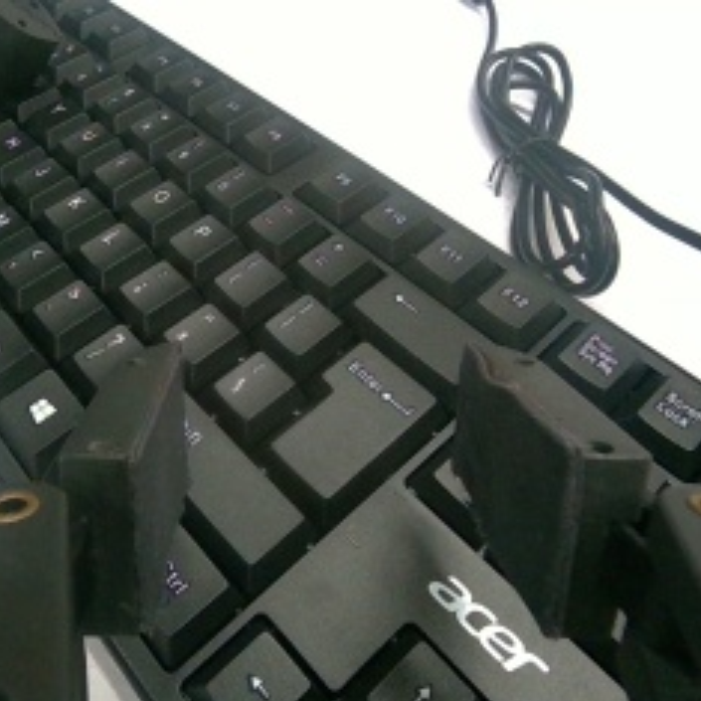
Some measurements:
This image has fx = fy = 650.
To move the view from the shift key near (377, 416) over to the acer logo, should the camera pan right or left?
right

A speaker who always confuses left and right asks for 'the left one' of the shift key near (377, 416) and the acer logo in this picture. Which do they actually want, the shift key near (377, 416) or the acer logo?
the acer logo

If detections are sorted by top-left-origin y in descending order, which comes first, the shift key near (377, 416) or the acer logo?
the acer logo

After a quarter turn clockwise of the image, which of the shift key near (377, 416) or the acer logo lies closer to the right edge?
the shift key

